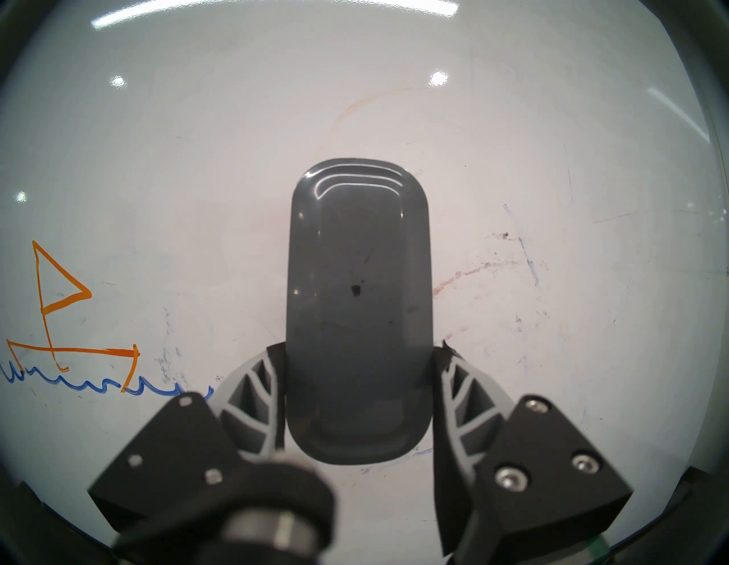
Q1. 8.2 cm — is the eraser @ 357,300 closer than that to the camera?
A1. no

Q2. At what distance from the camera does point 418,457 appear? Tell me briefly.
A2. About 20.1 cm.

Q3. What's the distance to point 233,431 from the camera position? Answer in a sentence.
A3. Point 233,431 sits about 7.3 cm away.

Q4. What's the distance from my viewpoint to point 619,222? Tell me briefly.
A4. Somewhere near 22.8 cm.

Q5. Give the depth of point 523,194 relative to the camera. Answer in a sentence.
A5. The depth is 20.8 cm.

